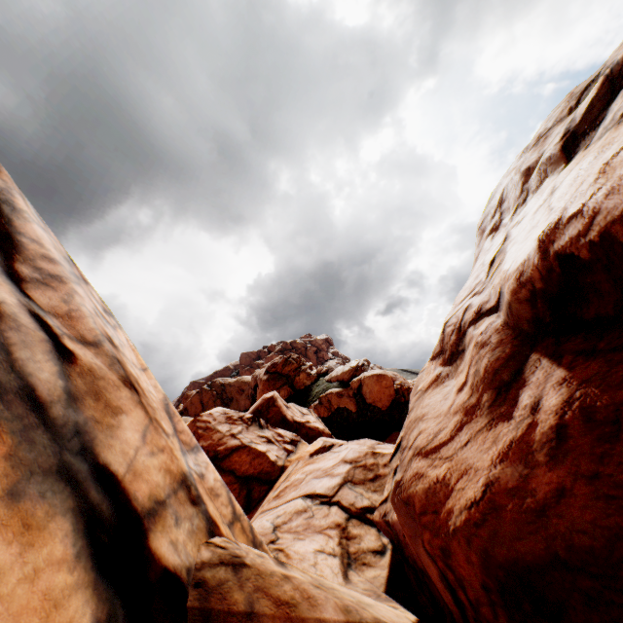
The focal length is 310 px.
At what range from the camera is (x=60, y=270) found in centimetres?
593

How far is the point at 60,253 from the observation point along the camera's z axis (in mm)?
6578

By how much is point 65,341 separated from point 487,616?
7.53 meters

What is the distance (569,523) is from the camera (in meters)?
3.80

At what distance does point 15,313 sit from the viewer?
4172mm

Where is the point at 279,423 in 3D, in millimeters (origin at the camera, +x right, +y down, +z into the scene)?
(-2350, 8352, 23141)

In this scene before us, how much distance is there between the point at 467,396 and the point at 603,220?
388 centimetres

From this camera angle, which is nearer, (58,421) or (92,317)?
(58,421)

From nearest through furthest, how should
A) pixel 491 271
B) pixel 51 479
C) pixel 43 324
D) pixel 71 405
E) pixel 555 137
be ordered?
pixel 51 479, pixel 71 405, pixel 43 324, pixel 491 271, pixel 555 137

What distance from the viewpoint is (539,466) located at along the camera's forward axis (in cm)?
431

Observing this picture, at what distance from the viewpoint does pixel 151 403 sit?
6547mm

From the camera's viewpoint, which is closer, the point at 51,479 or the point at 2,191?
the point at 51,479

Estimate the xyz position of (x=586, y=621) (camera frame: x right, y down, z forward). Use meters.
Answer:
(3.07, 3.46, 3.47)

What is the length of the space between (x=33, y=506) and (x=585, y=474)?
6201mm

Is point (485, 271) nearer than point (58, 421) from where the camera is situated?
No

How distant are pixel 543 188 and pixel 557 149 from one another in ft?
4.38

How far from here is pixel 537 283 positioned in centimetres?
552

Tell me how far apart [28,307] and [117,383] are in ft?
5.76

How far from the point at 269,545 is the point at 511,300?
8.69m

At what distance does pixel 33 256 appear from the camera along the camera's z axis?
552 centimetres

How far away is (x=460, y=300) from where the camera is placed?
10352mm

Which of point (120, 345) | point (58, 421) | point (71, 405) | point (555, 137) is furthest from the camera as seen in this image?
point (555, 137)

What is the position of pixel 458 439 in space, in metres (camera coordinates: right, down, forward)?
(2.83, 2.47, 6.02)
